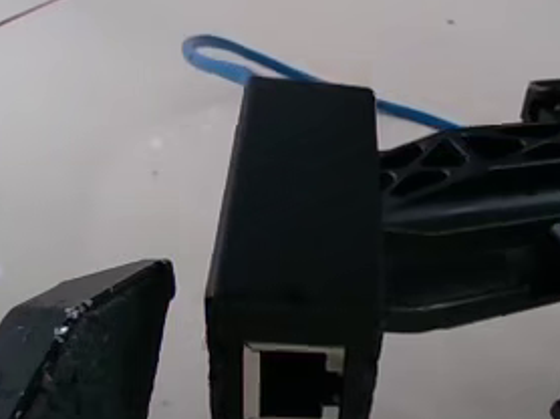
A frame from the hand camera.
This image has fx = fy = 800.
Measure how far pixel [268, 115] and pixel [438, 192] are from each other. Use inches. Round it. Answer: around 1 in
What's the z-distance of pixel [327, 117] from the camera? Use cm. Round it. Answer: around 12 cm
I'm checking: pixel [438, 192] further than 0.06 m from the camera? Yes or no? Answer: yes
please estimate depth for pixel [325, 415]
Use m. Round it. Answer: around 0.10 m
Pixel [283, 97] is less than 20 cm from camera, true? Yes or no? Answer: yes
